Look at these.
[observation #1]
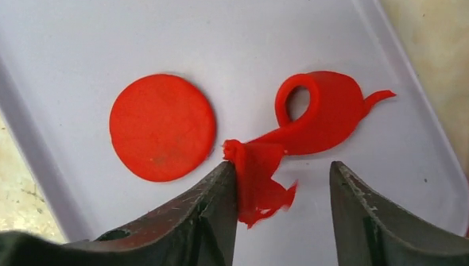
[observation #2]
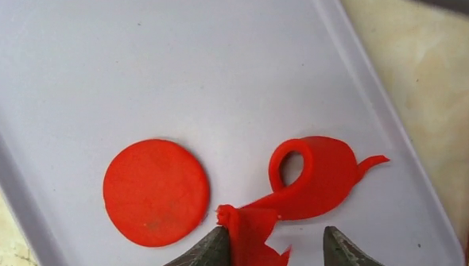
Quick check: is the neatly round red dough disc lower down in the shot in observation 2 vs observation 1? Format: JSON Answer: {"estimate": "yes"}
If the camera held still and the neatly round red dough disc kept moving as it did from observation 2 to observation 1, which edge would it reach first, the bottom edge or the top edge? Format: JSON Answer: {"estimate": "the top edge"}
